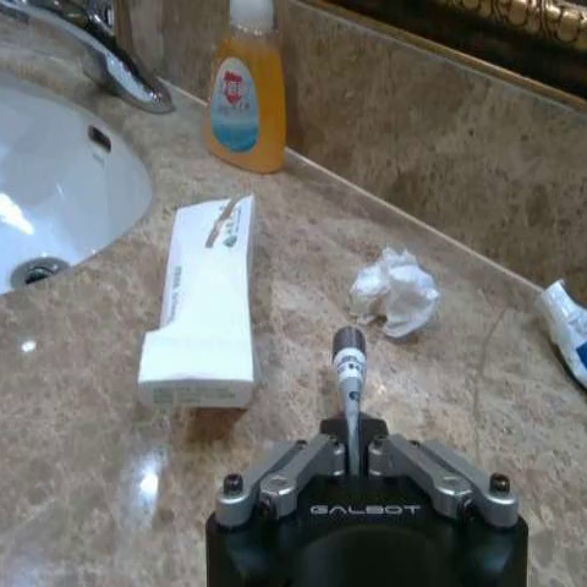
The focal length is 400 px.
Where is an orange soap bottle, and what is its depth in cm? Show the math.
Pixel: (247, 119)
Edge pixels: (212, 86), (283, 86)
Span in pixels = 283 - 212 = 71 px
Actual span: about 7.3 cm
Depth = focal length * actual span / span in pixels = 400 * 7.3 / 71 = 41.1 cm
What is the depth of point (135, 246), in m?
0.305
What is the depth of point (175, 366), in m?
0.185
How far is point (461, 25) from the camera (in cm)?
35.3
